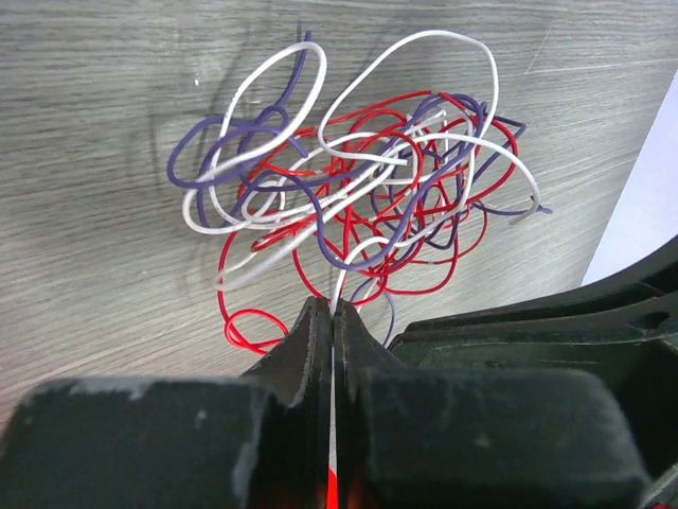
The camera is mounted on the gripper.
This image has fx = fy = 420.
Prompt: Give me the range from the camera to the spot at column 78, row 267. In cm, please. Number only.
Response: 13.9

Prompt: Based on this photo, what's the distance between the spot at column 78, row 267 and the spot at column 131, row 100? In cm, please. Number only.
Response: 5.9

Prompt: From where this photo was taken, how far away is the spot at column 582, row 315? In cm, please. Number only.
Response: 12.8

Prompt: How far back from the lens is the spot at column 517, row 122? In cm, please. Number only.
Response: 25.4

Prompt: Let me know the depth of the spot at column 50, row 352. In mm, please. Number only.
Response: 147

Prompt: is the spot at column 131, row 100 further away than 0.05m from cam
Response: yes

